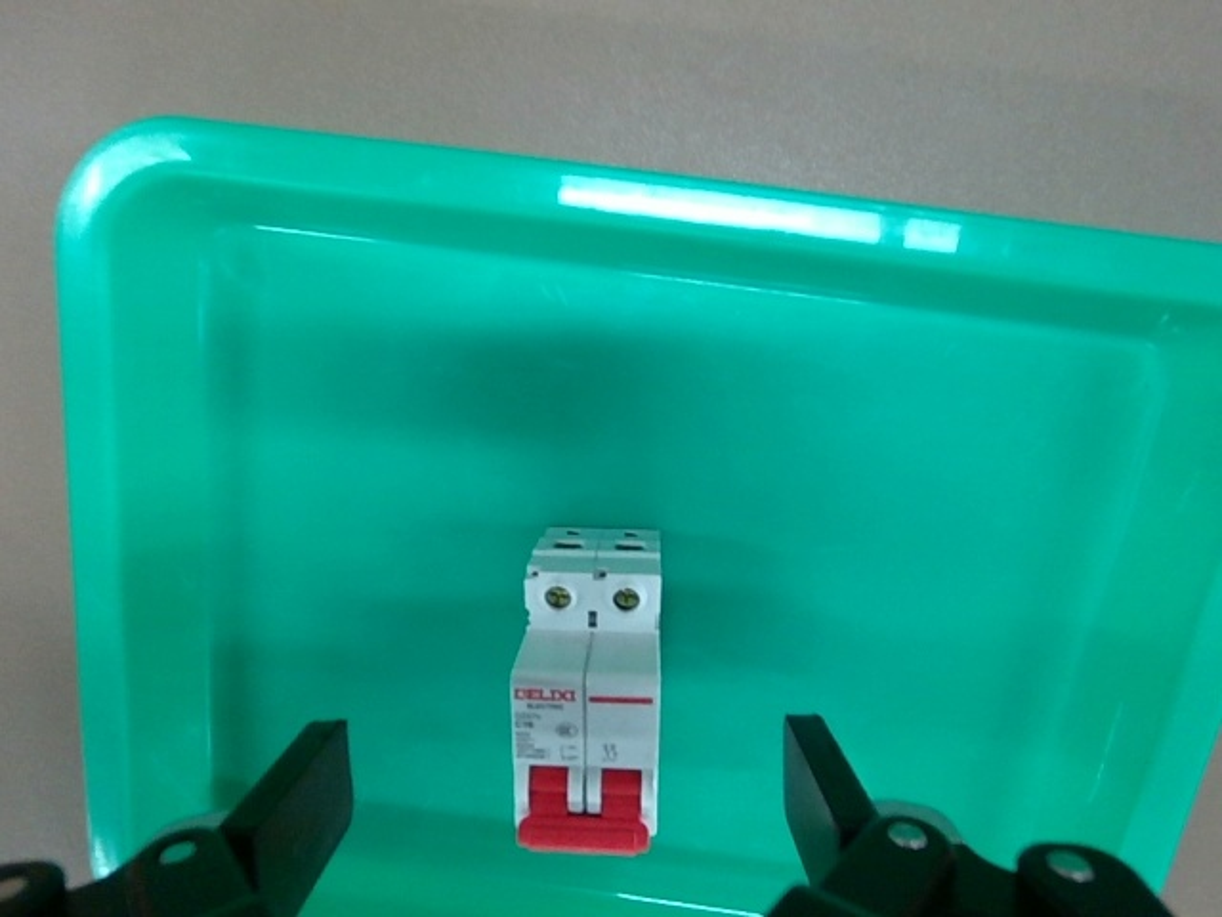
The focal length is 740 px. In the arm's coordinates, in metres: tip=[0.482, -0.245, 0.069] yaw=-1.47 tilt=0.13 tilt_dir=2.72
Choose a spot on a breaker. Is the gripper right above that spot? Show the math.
Breaker: pixel (589, 688)
Where the gripper would land: (571, 708)
Offset right in the picture: about 0.005 m
Offset up in the picture: about 0.006 m
Picture right, in the arm's axes = (cos(yaw), sin(yaw)) = (cos(-1.47), sin(-1.47)) = (0.101, -0.995)
Picture up, in the arm's axes = (-sin(yaw), cos(yaw)) = (0.995, 0.101)
Move = offset right * picture right + offset up * picture up = 0.005 * (0.101, -0.995) + 0.006 * (0.995, 0.101) = (0.006, -0.004) m
Goal = tip + move = (0.482, -0.245) + (0.006, -0.004) = (0.488, -0.249) m
Length of the move = sqrt(0.006^2 + (-0.004)^2) = 0.007 m
Lined up (within 0.02 m)? 0.007 < 0.02, so yes
